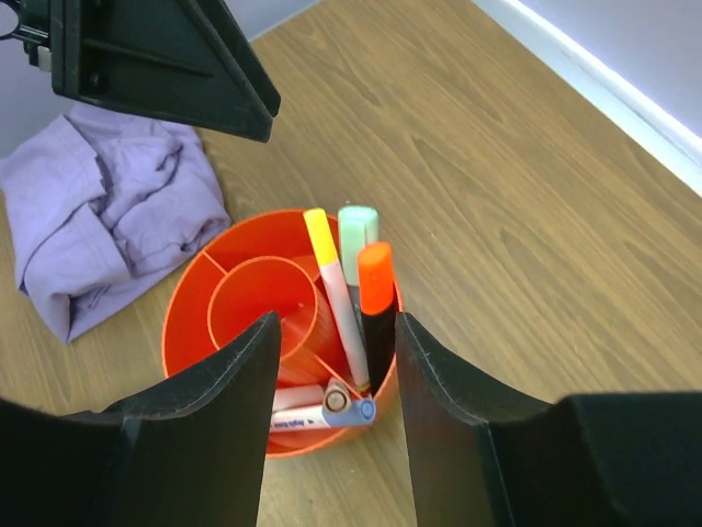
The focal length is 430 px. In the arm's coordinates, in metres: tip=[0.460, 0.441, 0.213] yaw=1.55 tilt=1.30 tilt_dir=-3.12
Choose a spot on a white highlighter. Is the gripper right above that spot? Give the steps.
White highlighter: at (315, 216)
Spot straight below the gripper: (379, 386)
Offset right in the image ≈ -0.025 m
Offset up in the image ≈ 0.079 m
Image right, in the arm's axes = (cos(yaw), sin(yaw)) = (cos(1.55), sin(1.55)) = (0.021, 1.000)
Image up, in the arm's axes = (-sin(yaw), cos(yaw)) = (-1.000, 0.021)
Move = offset right * image right + offset up * image up = -0.025 * (0.021, 1.000) + 0.079 * (-1.000, 0.021) = (-0.080, -0.023) m
Target = tip + move = (0.460, 0.441) + (-0.080, -0.023) = (0.380, 0.418) m
Length of the move = sqrt((-0.080)^2 + (-0.023)^2) = 0.083 m
Lined up (within 0.02 m)? 0.083 >= 0.02, so no
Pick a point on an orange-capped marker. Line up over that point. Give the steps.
Orange-capped marker: at (376, 275)
Spot straight below the gripper: (379, 386)
Offset right in the image ≈ 0.007 m
Offset up in the image ≈ 0.047 m
Image right, in the arm's axes = (cos(yaw), sin(yaw)) = (cos(1.55), sin(1.55)) = (0.021, 1.000)
Image up, in the arm's axes = (-sin(yaw), cos(yaw)) = (-1.000, 0.021)
Move = offset right * image right + offset up * image up = 0.007 * (0.021, 1.000) + 0.047 * (-1.000, 0.021) = (-0.047, 0.008) m
Target = tip + move = (0.460, 0.441) + (-0.047, 0.008) = (0.413, 0.449) m
Length of the move = sqrt((-0.047)^2 + 0.008^2) = 0.048 m
Lined up to begin with (within 0.02 m)? 0.048 >= 0.02, so no
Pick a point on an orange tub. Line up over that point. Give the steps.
Orange tub: at (276, 233)
Spot straight below the gripper: (379, 386)
Offset right in the image ≈ -0.065 m
Offset up in the image ≈ 0.102 m
Image right, in the arm's axes = (cos(yaw), sin(yaw)) = (cos(1.55), sin(1.55)) = (0.021, 1.000)
Image up, in the arm's axes = (-sin(yaw), cos(yaw)) = (-1.000, 0.021)
Move = offset right * image right + offset up * image up = -0.065 * (0.021, 1.000) + 0.102 * (-1.000, 0.021) = (-0.103, -0.063) m
Target = tip + move = (0.460, 0.441) + (-0.103, -0.063) = (0.357, 0.378) m
Length of the move = sqrt((-0.103)^2 + (-0.063)^2) = 0.121 m
Lined up to begin with (within 0.02 m)? 0.121 >= 0.02, so no
